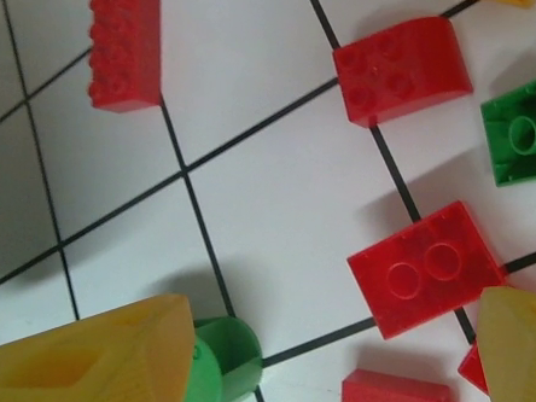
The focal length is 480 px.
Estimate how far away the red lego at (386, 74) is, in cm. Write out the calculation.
Real size ≈ 4.9 cm
Endpoints: (341, 90), (459, 50)
Apparent size = √((459 - 341)² + (90 - 50)²) = 125 px
Depth = focal length × real size / apparent size = 480 × 4.9 / 125 = 18.8 cm
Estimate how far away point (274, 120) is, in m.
0.227
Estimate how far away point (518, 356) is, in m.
0.074
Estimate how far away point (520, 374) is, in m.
0.073
